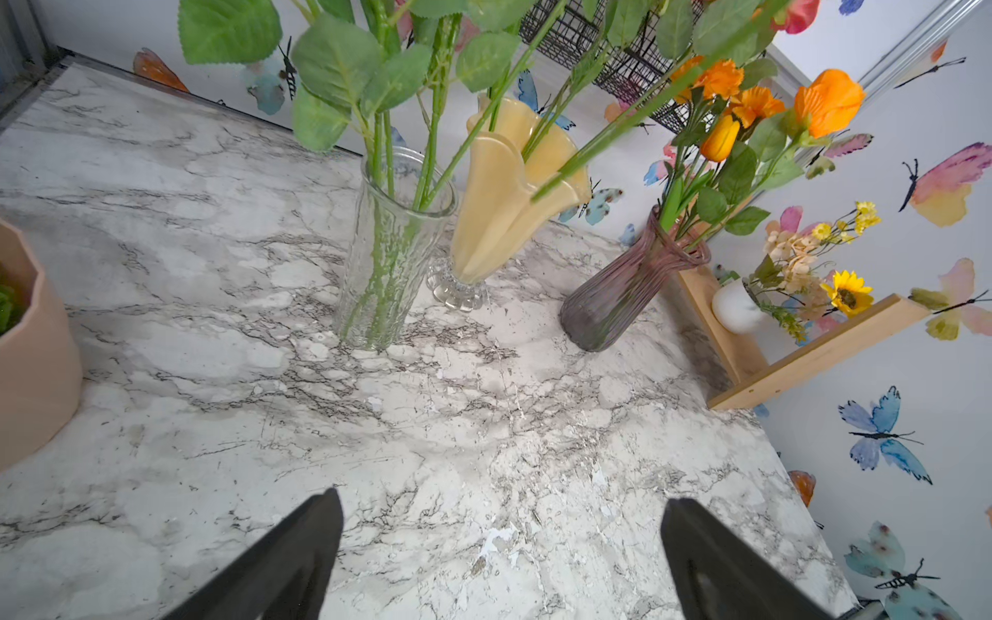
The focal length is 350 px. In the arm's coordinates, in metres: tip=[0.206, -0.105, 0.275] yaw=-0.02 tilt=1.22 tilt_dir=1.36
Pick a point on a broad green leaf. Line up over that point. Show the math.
Broad green leaf: at (229, 31)
Where the gripper would land: (347, 591)
Error right in the picture ~ -0.144 m
Error up in the picture ~ 0.185 m
Picture right, in the arm's axes = (cos(yaw), sin(yaw)) = (cos(-0.02), sin(-0.02)) = (1.000, -0.020)
Picture up, in the arm's axes = (-sin(yaw), cos(yaw)) = (0.020, 1.000)
Move = error right * picture right + error up * picture up = -0.144 * (1.000, -0.020) + 0.185 * (0.020, 1.000) = (-0.140, 0.188) m
New position = tip + move = (0.206, -0.105) + (-0.140, 0.188) = (0.066, 0.083) m
Distance to move = sqrt((-0.140)**2 + 0.188**2) = 0.234 m
Lined up to begin with (within 0.02 m)? 0.234 >= 0.02, so no
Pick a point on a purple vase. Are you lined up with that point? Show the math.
Purple vase: at (607, 302)
Where the gripper would land: (347, 591)
Error right in the picture ~ 0.250 m
Error up in the picture ~ 0.304 m
Picture right, in the arm's axes = (cos(yaw), sin(yaw)) = (cos(-0.02), sin(-0.02)) = (1.000, -0.020)
Picture up, in the arm's axes = (-sin(yaw), cos(yaw)) = (0.020, 1.000)
Move = error right * picture right + error up * picture up = 0.250 * (1.000, -0.020) + 0.304 * (0.020, 1.000) = (0.256, 0.299) m
New position = tip + move = (0.206, -0.105) + (0.256, 0.299) = (0.462, 0.194) m
Distance to move = sqrt(0.256**2 + 0.299**2) = 0.394 m
Lined up (within 0.02 m)? 0.394 >= 0.02, so no
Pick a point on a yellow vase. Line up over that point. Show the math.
Yellow vase: at (501, 218)
Where the gripper would land: (347, 591)
Error right in the picture ~ 0.049 m
Error up in the picture ~ 0.277 m
Picture right, in the arm's axes = (cos(yaw), sin(yaw)) = (cos(-0.02), sin(-0.02)) = (1.000, -0.020)
Picture up, in the arm's axes = (-sin(yaw), cos(yaw)) = (0.020, 1.000)
Move = error right * picture right + error up * picture up = 0.049 * (1.000, -0.020) + 0.277 * (0.020, 1.000) = (0.055, 0.276) m
New position = tip + move = (0.206, -0.105) + (0.055, 0.276) = (0.261, 0.171) m
Distance to move = sqrt(0.055**2 + 0.276**2) = 0.281 m
Lined up to begin with (within 0.02 m)? 0.281 >= 0.02, so no
